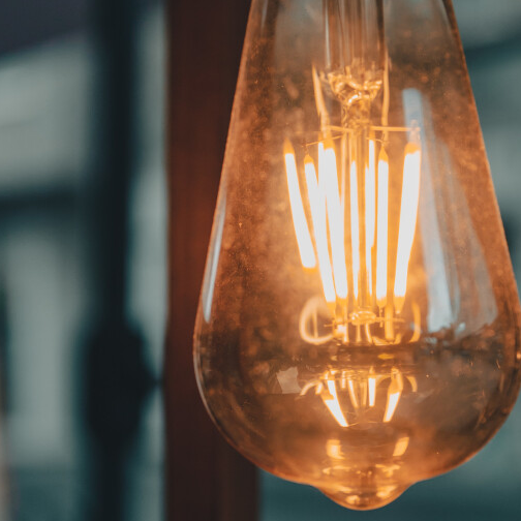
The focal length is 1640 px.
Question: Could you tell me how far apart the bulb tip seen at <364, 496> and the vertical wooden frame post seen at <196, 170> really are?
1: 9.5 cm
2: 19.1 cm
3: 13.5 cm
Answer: 3

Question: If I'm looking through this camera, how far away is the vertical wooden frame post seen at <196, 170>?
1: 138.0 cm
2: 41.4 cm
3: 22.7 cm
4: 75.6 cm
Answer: 2

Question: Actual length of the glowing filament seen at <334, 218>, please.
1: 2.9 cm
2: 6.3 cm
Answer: 1

